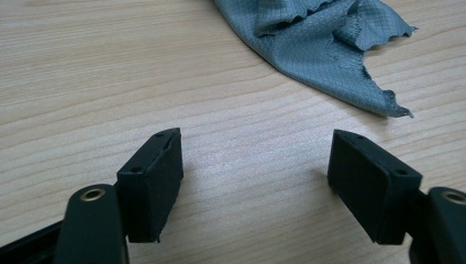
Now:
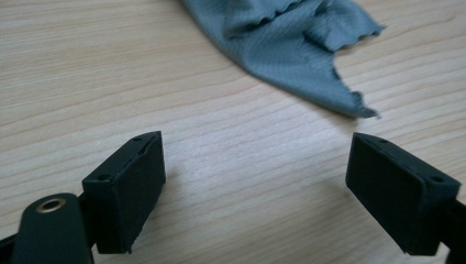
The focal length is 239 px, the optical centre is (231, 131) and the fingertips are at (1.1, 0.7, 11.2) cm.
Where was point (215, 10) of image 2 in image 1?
[246, 9]
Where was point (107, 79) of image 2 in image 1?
[142, 73]
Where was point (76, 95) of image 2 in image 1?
[113, 86]
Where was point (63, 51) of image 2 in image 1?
[101, 45]
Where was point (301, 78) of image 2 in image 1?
[331, 77]
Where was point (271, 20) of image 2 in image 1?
[303, 18]
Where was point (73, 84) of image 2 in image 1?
[110, 76]
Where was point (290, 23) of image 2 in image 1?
[322, 22]
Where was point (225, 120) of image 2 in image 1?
[256, 115]
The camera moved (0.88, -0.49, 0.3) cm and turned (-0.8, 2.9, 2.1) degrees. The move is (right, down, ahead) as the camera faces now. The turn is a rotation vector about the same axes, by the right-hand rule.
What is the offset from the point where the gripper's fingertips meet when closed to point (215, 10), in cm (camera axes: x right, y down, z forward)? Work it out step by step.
Same point in image 1: (246, 9)
Lens distortion: small
Without the rotation = (246, 9) rotated by (0.8, -2.9, -2.1) degrees = (229, 5)
Parallax in x = 229 − 215 = 14 px
Pixels from centre = 229 − 231 = -2 px
Depth = (focal length × move right − pixels from centre × move ahead) ÷ parallax = (239 × 0.88 − (-2) × 0.3) ÷ 14 = (210.32 − (-0.6)) ÷ 14 = 210.92 ÷ 14 = 15.1 cm
Right of the camera = (x − centre x) × depth ÷ focal length = (215 − 231) × 15.1 ÷ 239 = -1.0 cm
Down from the camera = (y − centre y) × depth ÷ focal length = (10 − 131) × 15.1 ÷ 239 = -7.6 cm
Offset = (right, down, depth) − fingertips = (-1.0, -7.6, 15.1) − (1.1, 0.7, 11.2) = (-2.1, -8.3, 3.9) cm
Between the fingers? no
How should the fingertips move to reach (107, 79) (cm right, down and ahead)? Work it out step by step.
Same point in image 1: (142, 73)
Lens distortion: small
Without the rotation = (142, 73) rotated by (0.8, -2.9, -2.1) degrees = (125, 72)
Parallax in x = 125 − 107 = 18 px
Pixels from centre = 125 − 231 = -106 px
Depth = (focal length × move right − pixels from centre × move ahead) ÷ parallax = (239 × 0.88 − (-106) × 0.3) ÷ 18 = (210.32 − (-31.8)) ÷ 18 = 242.12 ÷ 18 = 13.5 cm
Right of the camera = (x − centre x) × depth ÷ focal length = (107 − 231) × 13.5 ÷ 239 = -7.0 cm
Down from the camera = (y − centre y) × depth ÷ focal length = (79 − 131) × 13.5 ÷ 239 = -2.9 cm
Offset = (right, down, depth) − fingertips = (-7.0, -2.9, 13.5) − (1.1, 0.7, 11.2) = (-8.1, -3.6, 2.3) cm
Between the fingers? no
